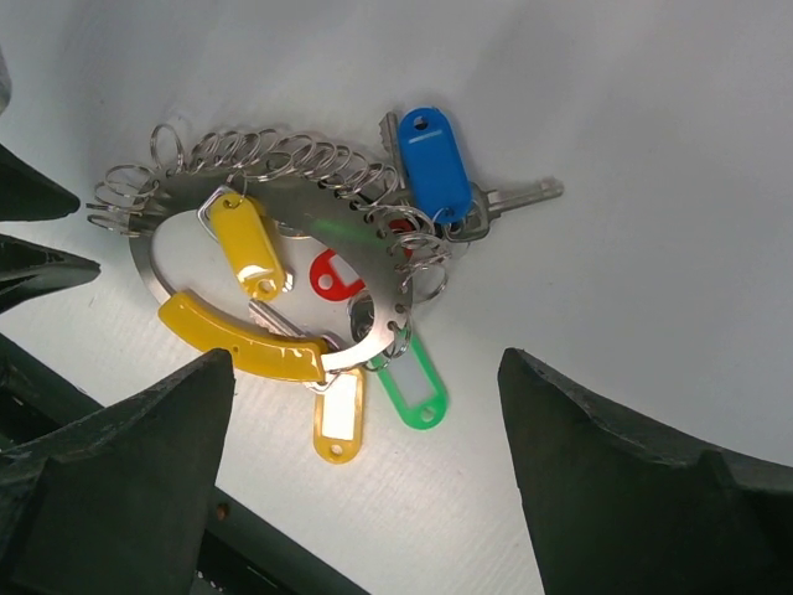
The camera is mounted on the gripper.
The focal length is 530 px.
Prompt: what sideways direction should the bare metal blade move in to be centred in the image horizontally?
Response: left

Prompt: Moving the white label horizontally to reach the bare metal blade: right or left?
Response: right

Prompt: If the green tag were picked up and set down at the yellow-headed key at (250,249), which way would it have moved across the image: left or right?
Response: left

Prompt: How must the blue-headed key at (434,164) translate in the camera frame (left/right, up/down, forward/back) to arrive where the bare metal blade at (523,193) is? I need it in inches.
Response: 1.5 right, 0.4 down, 0.2 forward

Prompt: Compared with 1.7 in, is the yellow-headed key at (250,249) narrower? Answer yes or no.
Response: yes

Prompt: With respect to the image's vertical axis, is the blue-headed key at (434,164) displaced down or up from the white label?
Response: up

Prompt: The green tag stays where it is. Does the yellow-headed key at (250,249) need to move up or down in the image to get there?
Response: down

